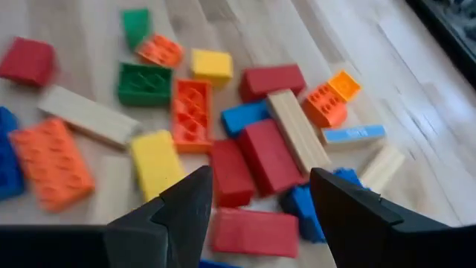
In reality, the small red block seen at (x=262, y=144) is 36mm wide.
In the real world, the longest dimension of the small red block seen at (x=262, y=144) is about 61mm.
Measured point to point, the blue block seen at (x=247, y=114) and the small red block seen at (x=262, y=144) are 40mm apart.
